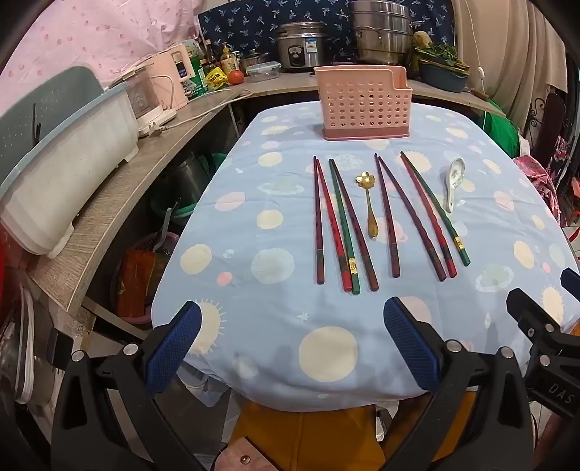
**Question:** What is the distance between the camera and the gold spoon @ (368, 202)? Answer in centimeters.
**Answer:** 28.1

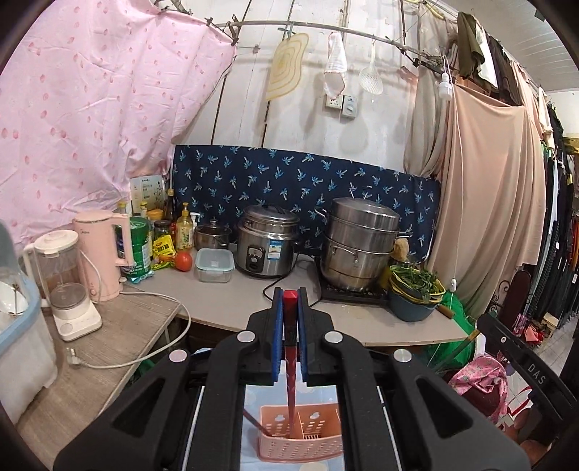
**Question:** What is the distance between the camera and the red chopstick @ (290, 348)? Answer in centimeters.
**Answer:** 11.2

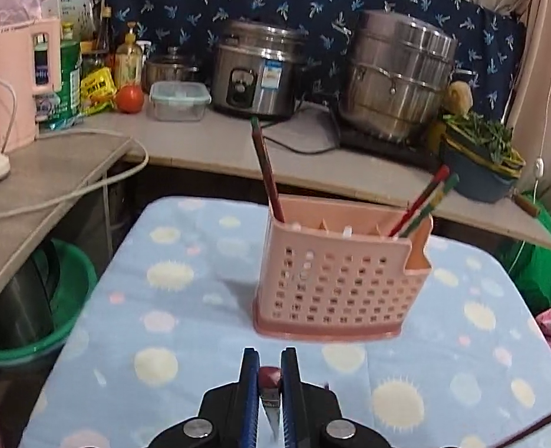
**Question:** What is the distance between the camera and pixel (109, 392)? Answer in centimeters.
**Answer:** 29.1

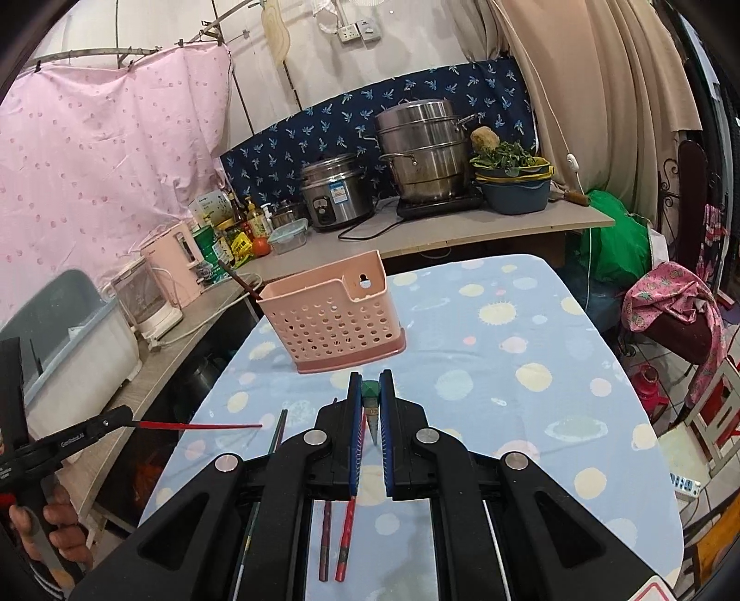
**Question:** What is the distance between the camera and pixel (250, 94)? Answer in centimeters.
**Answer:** 103.3

